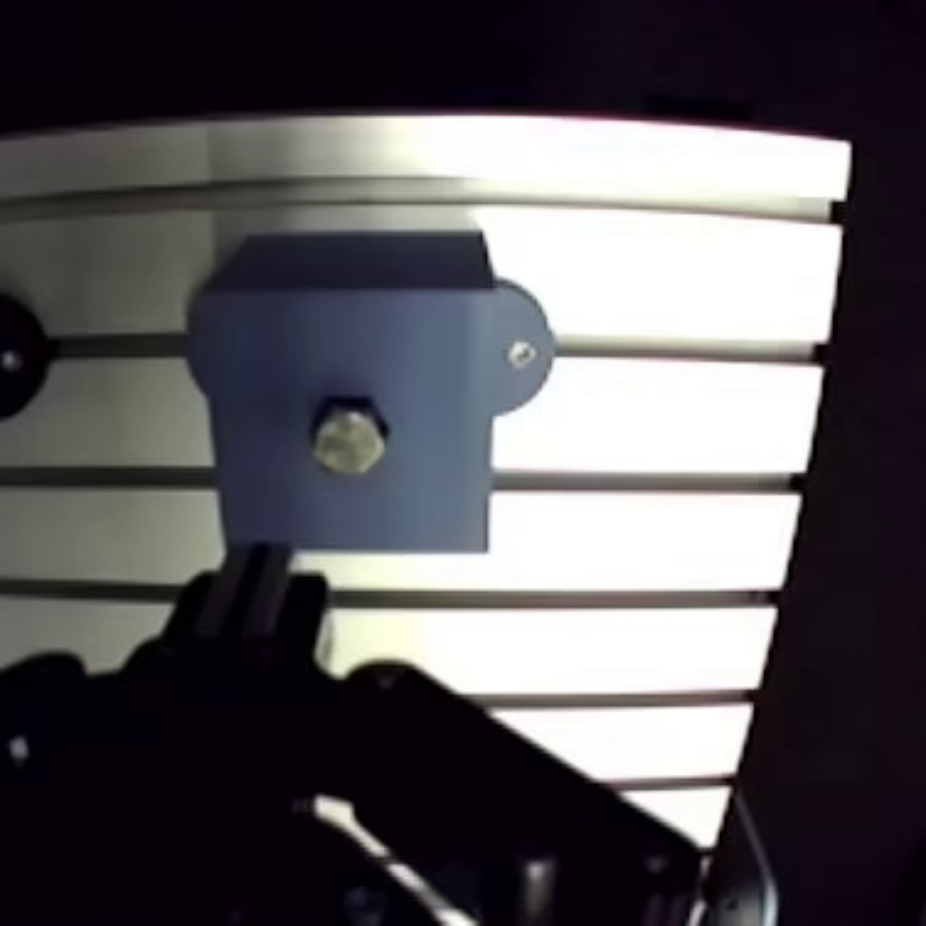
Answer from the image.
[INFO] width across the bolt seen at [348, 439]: 0.018 metres
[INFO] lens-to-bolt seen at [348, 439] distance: 0.235 metres
